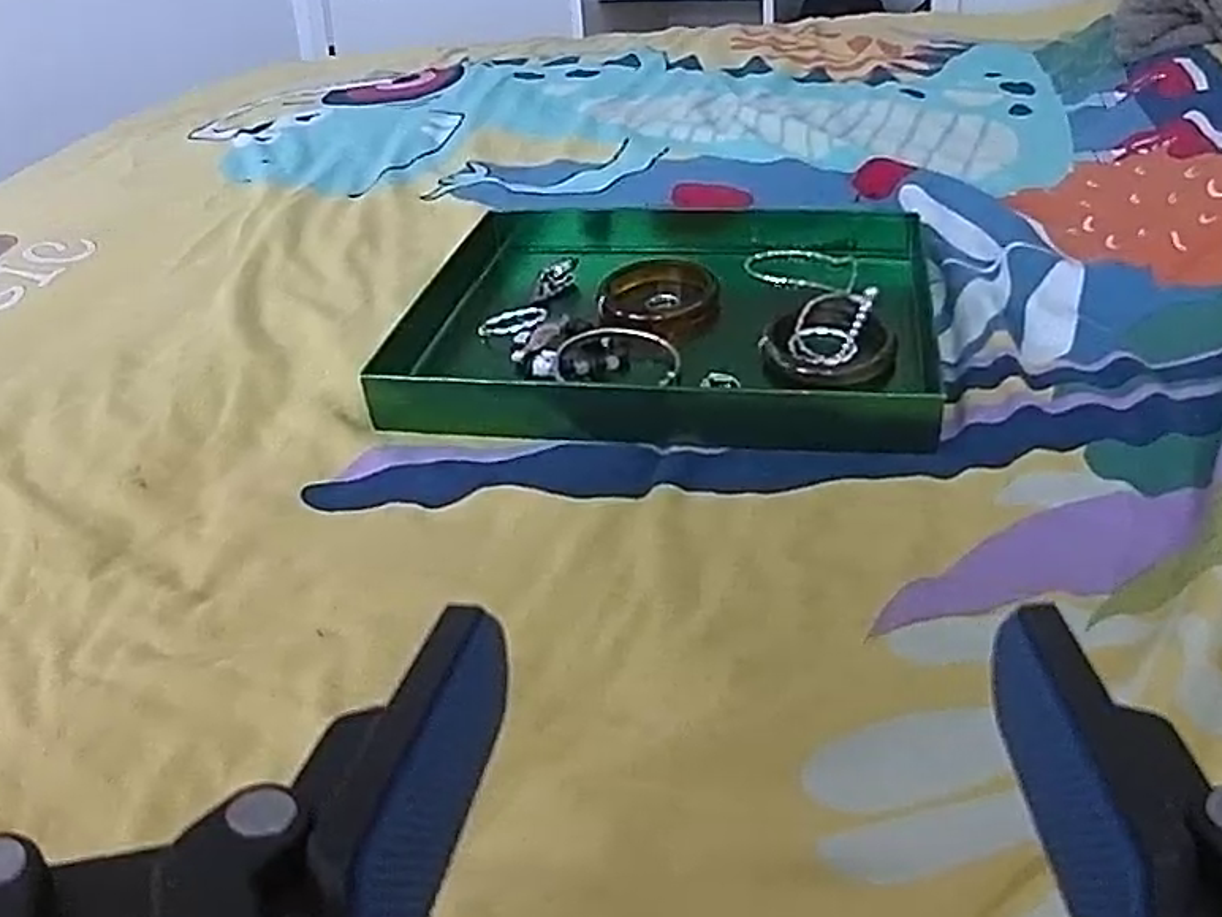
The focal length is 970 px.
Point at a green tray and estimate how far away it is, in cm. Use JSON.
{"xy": [857, 418], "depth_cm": 46.6}
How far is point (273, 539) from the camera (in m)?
0.427
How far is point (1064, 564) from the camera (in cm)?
38.6
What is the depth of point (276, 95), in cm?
121.1
